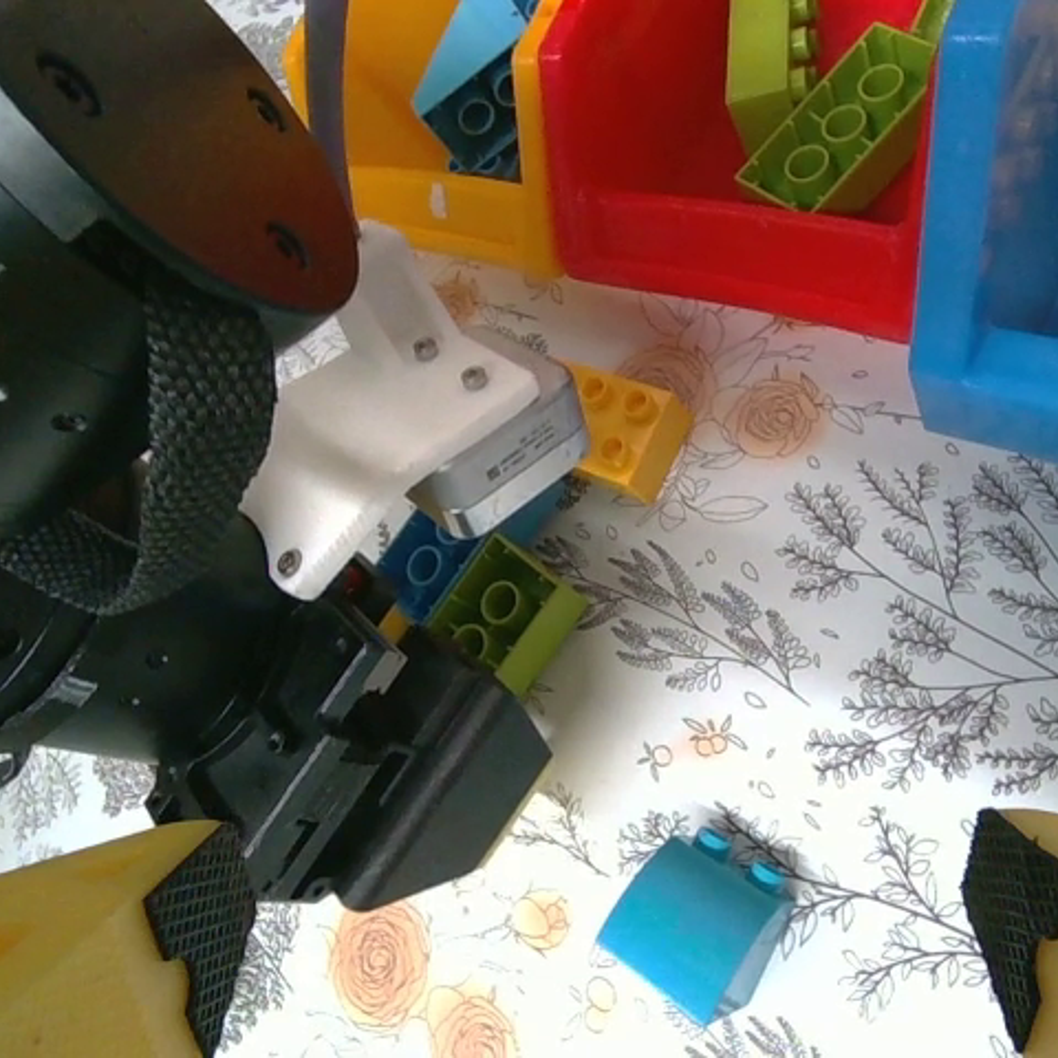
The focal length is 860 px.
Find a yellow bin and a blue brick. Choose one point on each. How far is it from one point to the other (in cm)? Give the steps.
Yellow bin: pixel (455, 214), depth ≈ 29.9 cm
Blue brick: pixel (695, 924), depth ≈ 19.7 cm
Difference in the image plane ≈ 21.3 cm
Depth difference = 29.9 - 19.7 = 10.2 cm
Straight-line distance = √(difference in the image plane² + depth difference²) = √(21.3² + 10.2²) = 23.6 cm
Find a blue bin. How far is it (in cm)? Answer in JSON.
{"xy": [1039, 358], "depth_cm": 17.6}
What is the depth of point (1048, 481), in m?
0.221
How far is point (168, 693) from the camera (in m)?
0.162
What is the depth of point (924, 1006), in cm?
19.5
